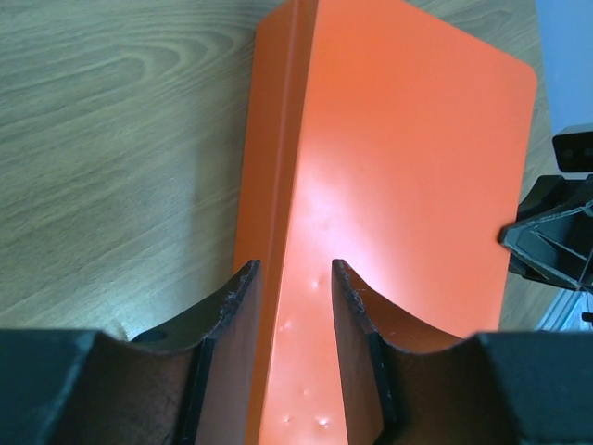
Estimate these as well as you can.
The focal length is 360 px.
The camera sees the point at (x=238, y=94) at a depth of 25.4 centimeters.
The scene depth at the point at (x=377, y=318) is 8.7 centimeters.
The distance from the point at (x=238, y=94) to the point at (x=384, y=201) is 12.5 centimeters.
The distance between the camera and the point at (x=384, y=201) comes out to 22.6 centimeters.
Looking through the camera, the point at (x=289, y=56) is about 21.3 centimeters away.
